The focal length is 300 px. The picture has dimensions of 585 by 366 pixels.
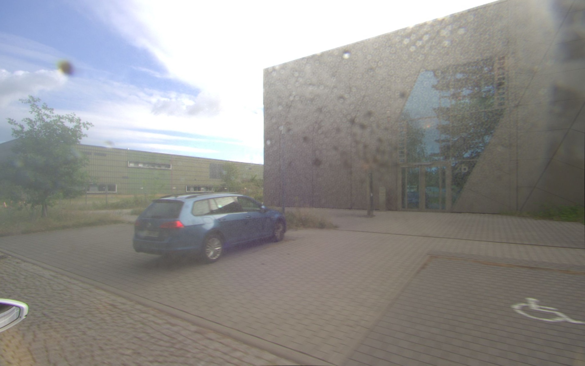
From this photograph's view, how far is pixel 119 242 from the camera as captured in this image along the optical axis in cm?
931

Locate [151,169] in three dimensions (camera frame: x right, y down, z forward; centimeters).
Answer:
(-3382, -431, 7161)

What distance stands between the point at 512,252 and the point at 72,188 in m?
17.9

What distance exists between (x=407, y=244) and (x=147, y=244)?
635cm

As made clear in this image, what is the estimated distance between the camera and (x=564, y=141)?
13057 millimetres

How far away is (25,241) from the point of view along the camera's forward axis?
984 centimetres

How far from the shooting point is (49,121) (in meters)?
13.9

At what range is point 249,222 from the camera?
7682 millimetres

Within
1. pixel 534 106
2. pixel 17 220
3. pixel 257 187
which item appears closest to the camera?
pixel 17 220

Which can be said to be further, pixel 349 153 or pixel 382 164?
pixel 349 153

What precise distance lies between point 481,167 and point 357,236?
9381 mm

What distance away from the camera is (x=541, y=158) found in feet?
44.2

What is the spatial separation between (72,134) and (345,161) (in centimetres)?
1459

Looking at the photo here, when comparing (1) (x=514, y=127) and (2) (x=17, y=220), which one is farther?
(1) (x=514, y=127)

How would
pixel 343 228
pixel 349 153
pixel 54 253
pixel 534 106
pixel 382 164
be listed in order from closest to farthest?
pixel 54 253 < pixel 343 228 < pixel 534 106 < pixel 382 164 < pixel 349 153

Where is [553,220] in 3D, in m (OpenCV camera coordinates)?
(10.33, 1.22, 11.86)

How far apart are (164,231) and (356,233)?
6.05 meters

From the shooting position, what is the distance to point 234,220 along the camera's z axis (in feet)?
23.6

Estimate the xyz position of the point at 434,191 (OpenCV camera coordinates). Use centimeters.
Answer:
(861, 19, 1823)

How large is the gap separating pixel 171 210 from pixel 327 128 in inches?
579

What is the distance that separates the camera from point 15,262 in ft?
23.3

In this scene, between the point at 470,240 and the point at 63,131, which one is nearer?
the point at 470,240

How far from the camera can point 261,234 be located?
813 cm
